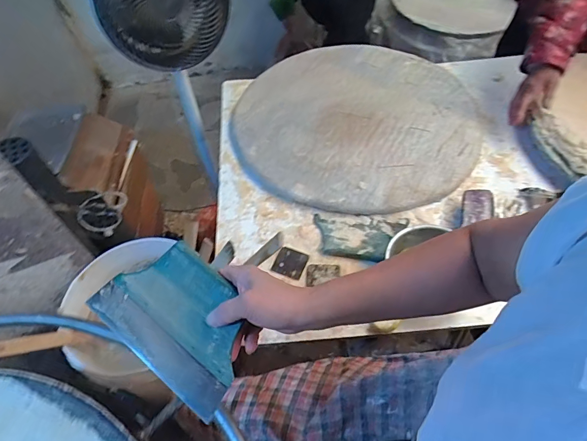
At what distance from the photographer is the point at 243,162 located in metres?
0.950

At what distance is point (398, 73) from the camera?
1.081 m

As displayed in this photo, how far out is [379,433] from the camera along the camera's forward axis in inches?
19.98

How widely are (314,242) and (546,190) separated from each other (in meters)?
0.508

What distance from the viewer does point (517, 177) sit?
87.7 centimetres

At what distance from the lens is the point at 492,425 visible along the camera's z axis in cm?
25.9

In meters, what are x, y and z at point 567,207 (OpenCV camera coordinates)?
(0.192, -0.009, 0.272)

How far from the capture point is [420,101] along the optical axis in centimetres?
102.4

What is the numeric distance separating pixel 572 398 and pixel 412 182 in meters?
0.670

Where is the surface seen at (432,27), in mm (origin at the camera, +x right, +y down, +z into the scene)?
(614, -848, 1712)

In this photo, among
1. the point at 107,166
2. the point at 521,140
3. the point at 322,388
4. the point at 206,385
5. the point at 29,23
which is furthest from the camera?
the point at 29,23

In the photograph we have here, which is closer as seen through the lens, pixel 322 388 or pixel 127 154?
pixel 322 388

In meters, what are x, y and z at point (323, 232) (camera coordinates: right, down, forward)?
(0.062, 0.026, 0.812)

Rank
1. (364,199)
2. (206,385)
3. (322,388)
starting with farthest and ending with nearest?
1. (364,199)
2. (322,388)
3. (206,385)

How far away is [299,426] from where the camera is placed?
0.525 m

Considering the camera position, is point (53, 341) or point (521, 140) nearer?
point (53, 341)

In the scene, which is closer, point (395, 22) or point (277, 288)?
point (277, 288)

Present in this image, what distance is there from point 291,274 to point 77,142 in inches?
39.89

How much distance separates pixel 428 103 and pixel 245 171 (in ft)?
1.671

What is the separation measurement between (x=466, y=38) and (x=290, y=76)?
3.495 feet

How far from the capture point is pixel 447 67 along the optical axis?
1.109 m

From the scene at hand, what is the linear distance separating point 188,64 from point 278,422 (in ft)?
2.594

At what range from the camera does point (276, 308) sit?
0.408 metres
